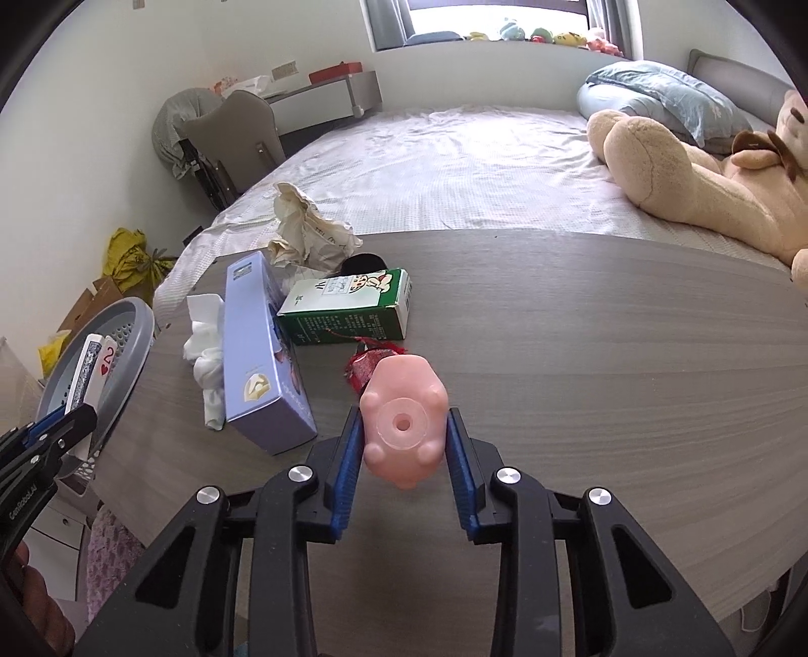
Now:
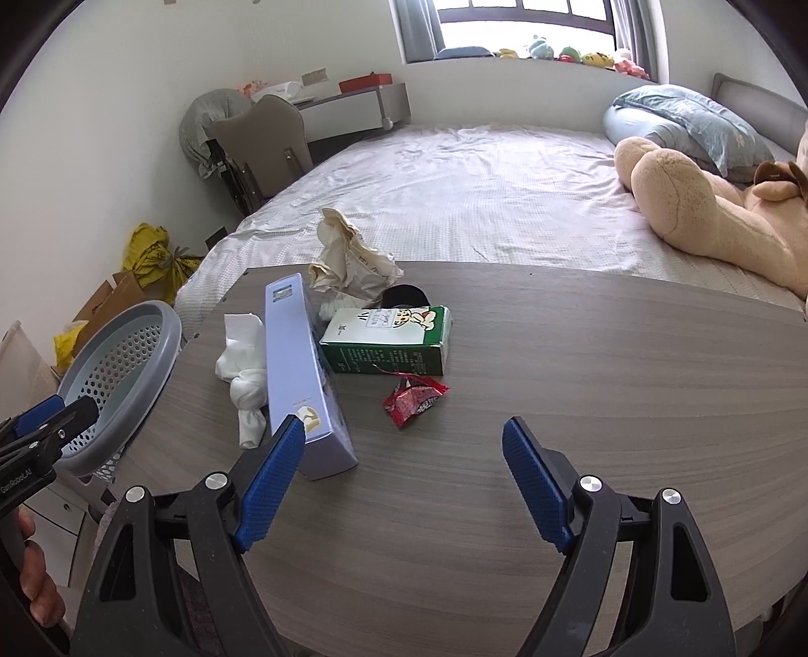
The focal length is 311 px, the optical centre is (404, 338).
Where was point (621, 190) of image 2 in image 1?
[595, 162]
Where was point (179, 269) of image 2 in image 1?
[158, 271]
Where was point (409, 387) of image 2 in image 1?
[366, 351]
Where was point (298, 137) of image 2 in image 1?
[269, 130]
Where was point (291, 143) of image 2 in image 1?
[262, 136]
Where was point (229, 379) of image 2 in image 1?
[193, 361]
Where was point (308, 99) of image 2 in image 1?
[279, 92]
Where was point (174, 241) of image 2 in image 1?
[152, 244]
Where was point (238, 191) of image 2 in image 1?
[213, 188]
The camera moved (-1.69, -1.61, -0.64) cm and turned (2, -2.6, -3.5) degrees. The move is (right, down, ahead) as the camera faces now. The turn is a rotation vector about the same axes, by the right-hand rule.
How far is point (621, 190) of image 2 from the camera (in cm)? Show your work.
Same point in image 1: (595, 162)
Lens distortion: too large to triangulate
Depth ~ 58.2 cm
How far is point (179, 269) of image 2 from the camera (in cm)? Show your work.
Same point in image 1: (158, 271)
Lens distortion: too large to triangulate
Depth ~ 111.3 cm
